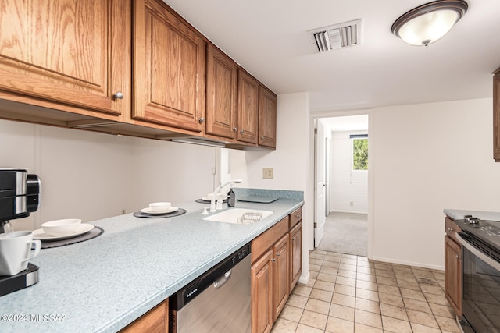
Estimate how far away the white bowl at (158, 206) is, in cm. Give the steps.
Edge pixels: (149, 207), (171, 205)
True size: about 16.8 cm
Apparent size = sqrt((171 - 149)^2 + (207 - 205)^2) = 22 px
Focal length: about 240 px
Depth = focal length * true size / apparent size = 240 * 16.8 / 22 = 183.3 cm
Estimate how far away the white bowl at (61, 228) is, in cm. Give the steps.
Edge pixels: (41, 228), (81, 222)
True size: about 19.9 cm
Apparent size = sqrt((81 - 41)^2 + (228 - 222)^2) = 40 px
Depth = focal length * true size / apparent size = 240 * 19.9 / 40 = 119.4 cm
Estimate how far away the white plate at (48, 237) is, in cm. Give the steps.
Edge pixels: (33, 236), (93, 228)
True size: about 30.3 cm
Apparent size = sqrt((93 - 33)^2 + (236 - 228)^2) = 61 px
Depth = focal length * true size / apparent size = 240 * 30.3 / 61 = 119.2 cm
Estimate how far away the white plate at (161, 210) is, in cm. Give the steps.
Edge pixels: (140, 211), (178, 209)
True size: about 28.6 cm
Apparent size = sqrt((178 - 140)^2 + (211 - 209)^2) = 38 px
Depth = focal length * true size / apparent size = 240 * 28.6 / 38 = 180.6 cm
